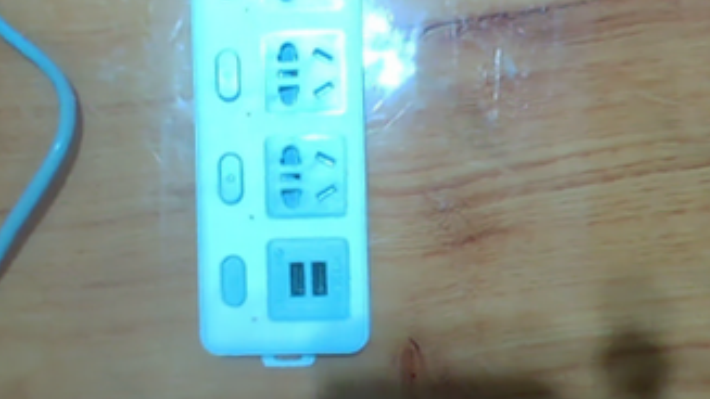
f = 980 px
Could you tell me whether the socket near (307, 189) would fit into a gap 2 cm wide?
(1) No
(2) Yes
1
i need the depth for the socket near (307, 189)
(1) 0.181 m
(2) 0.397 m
2
